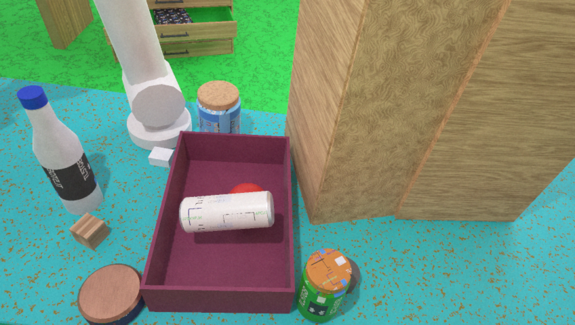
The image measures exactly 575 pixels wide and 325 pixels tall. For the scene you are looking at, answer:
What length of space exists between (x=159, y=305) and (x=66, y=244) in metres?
0.198

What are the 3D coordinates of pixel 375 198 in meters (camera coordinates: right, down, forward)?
(0.150, 0.060, 0.634)

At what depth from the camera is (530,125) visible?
1.710 feet

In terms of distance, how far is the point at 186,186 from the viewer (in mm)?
687

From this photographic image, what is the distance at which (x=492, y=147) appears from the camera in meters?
0.552

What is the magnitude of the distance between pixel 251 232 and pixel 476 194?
0.386 meters

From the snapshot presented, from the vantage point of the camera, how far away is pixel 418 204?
0.649 meters

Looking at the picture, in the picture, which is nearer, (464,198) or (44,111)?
(44,111)

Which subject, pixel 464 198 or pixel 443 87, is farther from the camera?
pixel 464 198

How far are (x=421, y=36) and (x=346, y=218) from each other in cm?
34.8

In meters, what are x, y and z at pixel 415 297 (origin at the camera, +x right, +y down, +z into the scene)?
(0.200, 0.211, 0.584)

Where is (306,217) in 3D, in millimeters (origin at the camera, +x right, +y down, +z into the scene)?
(34, 99, 668)

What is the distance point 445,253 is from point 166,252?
0.466 m

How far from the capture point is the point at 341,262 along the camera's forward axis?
488 millimetres

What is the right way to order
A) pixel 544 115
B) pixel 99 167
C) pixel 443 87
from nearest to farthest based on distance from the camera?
1. pixel 443 87
2. pixel 544 115
3. pixel 99 167

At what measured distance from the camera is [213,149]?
712mm

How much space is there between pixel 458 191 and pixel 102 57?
2.141m

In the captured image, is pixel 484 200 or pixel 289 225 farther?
pixel 484 200

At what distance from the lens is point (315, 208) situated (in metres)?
0.626

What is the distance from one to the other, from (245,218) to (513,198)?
46.5cm

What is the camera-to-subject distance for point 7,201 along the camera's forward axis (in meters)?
0.634

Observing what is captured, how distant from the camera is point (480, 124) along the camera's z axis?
51.6 centimetres

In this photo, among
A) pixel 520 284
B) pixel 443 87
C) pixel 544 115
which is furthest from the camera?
pixel 520 284
